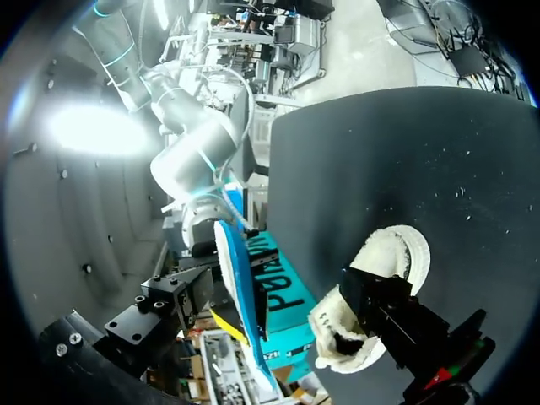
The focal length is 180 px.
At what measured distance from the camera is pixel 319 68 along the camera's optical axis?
1.215 meters

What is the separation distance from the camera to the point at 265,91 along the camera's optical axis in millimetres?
2590

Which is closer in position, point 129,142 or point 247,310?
point 247,310

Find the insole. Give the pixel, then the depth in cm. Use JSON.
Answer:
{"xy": [237, 283], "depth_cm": 8.6}

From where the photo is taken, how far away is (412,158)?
148mm

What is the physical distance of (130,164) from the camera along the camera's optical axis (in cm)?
310.0

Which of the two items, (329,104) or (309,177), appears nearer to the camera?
(329,104)

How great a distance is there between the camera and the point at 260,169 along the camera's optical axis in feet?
4.005

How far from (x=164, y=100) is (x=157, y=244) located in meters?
4.846

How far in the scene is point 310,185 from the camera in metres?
0.364

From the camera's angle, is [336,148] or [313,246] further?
[313,246]

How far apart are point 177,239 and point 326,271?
1707 mm

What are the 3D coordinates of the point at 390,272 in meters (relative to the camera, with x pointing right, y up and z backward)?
(0.140, -0.078, -0.174)

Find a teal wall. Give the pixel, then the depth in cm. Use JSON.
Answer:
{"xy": [283, 288], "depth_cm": 39.8}

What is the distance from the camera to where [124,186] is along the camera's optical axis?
2.885 metres

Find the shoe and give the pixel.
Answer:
[392,254]

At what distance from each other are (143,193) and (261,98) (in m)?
4.553

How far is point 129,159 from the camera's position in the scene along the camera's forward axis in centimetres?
303.1

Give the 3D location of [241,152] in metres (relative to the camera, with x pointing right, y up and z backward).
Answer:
(-0.230, 0.380, -1.165)

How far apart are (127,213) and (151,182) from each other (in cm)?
152.5
